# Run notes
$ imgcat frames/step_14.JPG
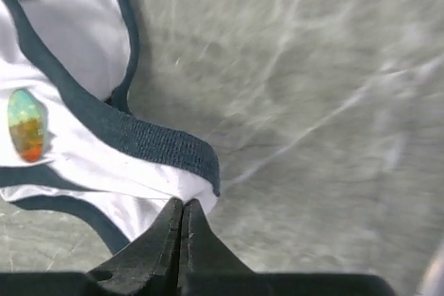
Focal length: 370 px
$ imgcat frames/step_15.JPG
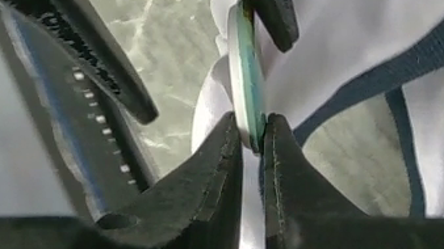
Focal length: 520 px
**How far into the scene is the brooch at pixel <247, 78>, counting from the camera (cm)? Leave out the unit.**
13

